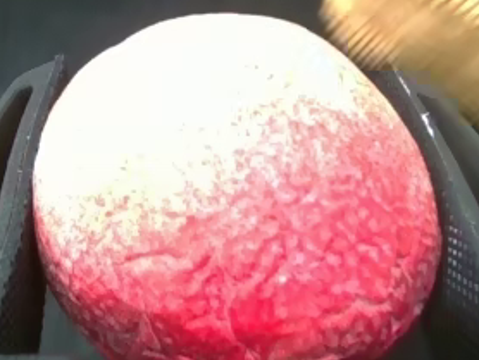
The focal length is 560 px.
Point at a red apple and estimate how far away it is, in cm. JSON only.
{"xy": [235, 197], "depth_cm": 8.0}
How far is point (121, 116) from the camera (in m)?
0.09
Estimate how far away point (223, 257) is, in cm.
7.7
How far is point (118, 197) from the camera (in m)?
0.08
